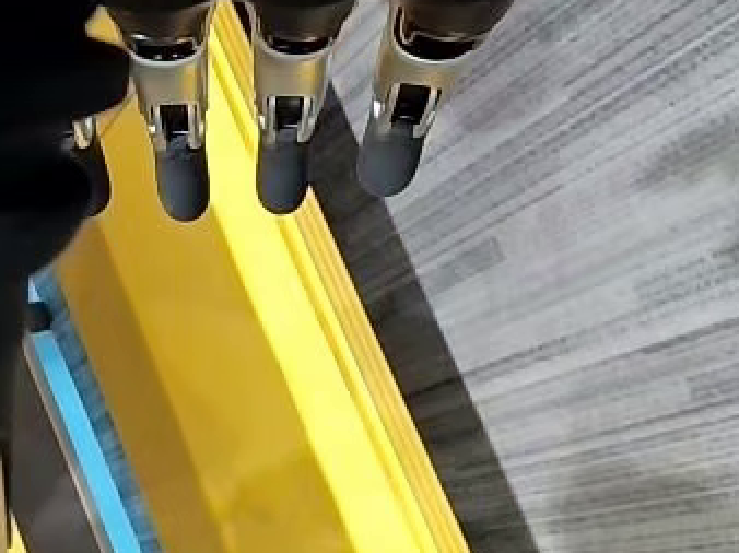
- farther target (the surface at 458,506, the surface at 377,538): the surface at 458,506
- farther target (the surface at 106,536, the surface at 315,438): the surface at 106,536
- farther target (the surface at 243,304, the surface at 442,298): the surface at 442,298
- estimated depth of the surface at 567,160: 638 millimetres
